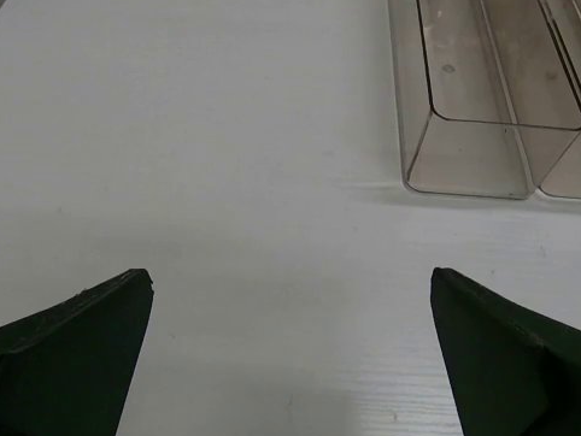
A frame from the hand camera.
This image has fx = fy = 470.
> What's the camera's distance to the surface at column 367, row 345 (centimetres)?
21.6 centimetres.
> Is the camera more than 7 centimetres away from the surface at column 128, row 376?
Yes.
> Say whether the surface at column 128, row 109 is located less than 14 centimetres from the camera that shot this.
No.
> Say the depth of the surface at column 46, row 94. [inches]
11.7 inches.
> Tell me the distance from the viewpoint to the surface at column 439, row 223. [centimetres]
25.4 centimetres.
